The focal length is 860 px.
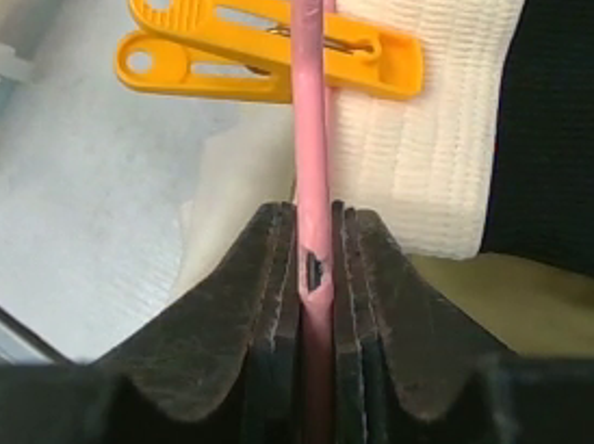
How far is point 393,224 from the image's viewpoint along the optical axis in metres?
0.166

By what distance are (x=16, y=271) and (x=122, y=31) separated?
0.389 ft

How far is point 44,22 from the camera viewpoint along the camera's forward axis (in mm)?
396

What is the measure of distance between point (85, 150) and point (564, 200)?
0.875ft

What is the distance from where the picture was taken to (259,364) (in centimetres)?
8.3

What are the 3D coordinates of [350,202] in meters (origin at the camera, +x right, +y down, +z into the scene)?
(0.010, -0.004, 0.163)

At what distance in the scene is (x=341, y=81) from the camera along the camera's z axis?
15.4cm

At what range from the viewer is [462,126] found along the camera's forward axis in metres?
0.164

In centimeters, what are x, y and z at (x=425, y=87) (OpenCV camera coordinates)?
(2.5, -2.6, 16.3)

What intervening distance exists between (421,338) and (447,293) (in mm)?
104

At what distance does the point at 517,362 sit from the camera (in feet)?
0.114

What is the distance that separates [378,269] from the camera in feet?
0.354

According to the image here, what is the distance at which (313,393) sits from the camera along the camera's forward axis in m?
0.102

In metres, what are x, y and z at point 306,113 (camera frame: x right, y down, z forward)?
(0.001, -0.014, 0.109)

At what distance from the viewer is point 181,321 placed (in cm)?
9.3
